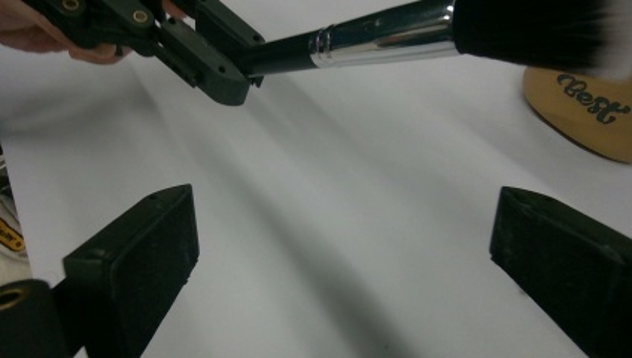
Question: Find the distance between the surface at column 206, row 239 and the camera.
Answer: Close to 18.5 cm.

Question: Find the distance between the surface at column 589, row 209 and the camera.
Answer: Close to 16.4 cm.

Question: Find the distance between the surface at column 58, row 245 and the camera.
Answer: Close to 19.6 cm.

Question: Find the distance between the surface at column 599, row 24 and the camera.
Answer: Close to 5.3 cm.

